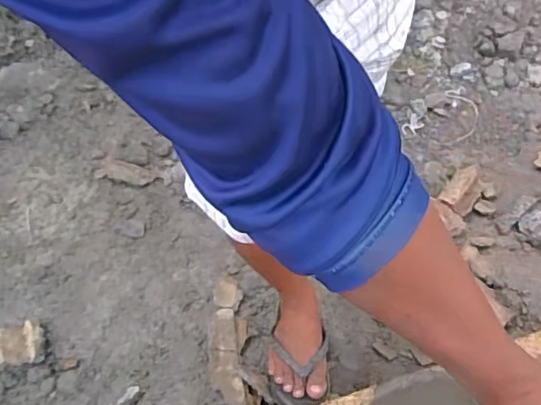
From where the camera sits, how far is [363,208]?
29.0cm

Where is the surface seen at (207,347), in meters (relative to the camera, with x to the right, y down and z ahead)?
(-0.115, 0.273, 1.008)

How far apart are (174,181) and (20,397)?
1.828 feet

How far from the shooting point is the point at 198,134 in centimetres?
24.3

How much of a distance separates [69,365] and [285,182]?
91.3cm

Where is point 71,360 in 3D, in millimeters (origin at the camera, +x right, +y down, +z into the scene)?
(-371, 301, 1045)

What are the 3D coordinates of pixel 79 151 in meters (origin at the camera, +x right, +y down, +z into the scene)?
(-0.468, -0.122, 1.405)

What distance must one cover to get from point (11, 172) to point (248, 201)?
1.25 meters

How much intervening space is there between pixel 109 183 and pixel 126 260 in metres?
0.25

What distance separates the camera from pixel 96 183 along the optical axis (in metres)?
1.34

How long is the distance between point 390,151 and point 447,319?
11.4cm

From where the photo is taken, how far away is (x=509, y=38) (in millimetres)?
1477

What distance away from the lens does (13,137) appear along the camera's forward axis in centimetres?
143.1

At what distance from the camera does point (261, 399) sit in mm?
889

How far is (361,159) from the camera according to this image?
284mm

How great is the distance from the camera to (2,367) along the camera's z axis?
1.04 metres

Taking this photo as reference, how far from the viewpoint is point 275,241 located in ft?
0.96
